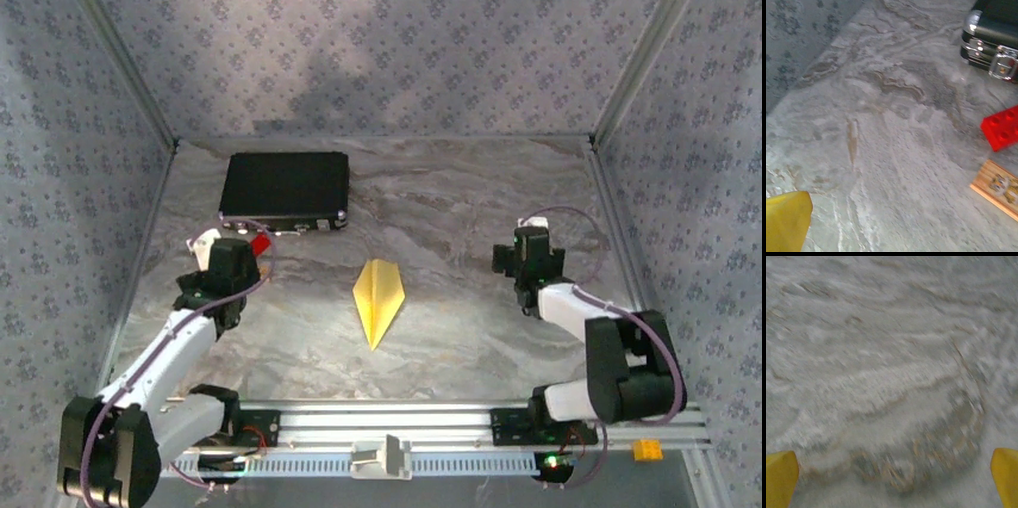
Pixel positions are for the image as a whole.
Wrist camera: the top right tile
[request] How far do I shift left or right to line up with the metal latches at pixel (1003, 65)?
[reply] right by 8.5 cm
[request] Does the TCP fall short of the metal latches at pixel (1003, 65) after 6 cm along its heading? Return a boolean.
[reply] true
